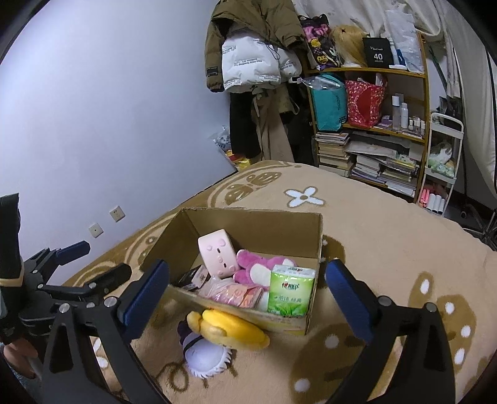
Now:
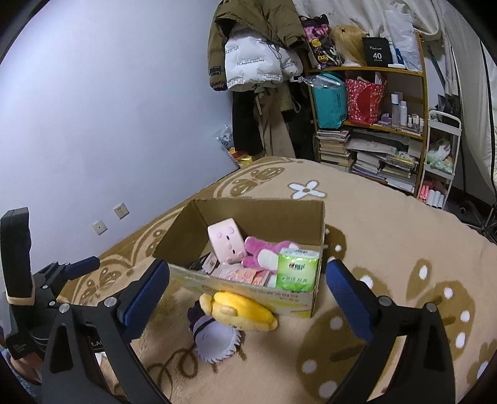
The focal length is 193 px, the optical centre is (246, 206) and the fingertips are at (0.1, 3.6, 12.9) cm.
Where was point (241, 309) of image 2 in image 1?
[230, 329]
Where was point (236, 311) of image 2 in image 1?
[225, 332]
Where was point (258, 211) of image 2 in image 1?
[251, 222]
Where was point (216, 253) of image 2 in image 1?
[207, 267]
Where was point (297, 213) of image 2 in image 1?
[293, 225]
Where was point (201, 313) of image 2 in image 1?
[190, 330]
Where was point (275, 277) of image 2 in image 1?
[267, 295]
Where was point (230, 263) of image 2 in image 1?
[221, 277]
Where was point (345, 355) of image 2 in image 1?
[339, 374]
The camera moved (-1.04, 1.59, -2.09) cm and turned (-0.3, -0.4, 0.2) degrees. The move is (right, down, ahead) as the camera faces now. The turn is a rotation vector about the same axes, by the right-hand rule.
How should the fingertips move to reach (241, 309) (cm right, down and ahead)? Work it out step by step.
Same point in image 1: (230, 329)
Lens distortion: too large to triangulate
Depth by eye ≈ 21.0 cm
Right of the camera ≈ -0.7 cm
Down from the camera ≈ 12.5 cm
Offset = (right, down, depth) − fingertips = (-0.7, 12.5, 21.0) − (0.1, 3.6, 12.9) = (-0.8, 8.9, 8.1) cm
Between the fingers? no
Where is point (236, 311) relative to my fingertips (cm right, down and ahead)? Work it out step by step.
Same point in image 1: (225, 332)
Lens distortion: too large to triangulate
Depth by eye ≈ 20.6 cm
Right of the camera ≈ -1.3 cm
Down from the camera ≈ 12.6 cm
Offset = (right, down, depth) − fingertips = (-1.3, 12.6, 20.6) − (0.1, 3.6, 12.9) = (-1.4, 9.0, 7.7) cm
Between the fingers? no
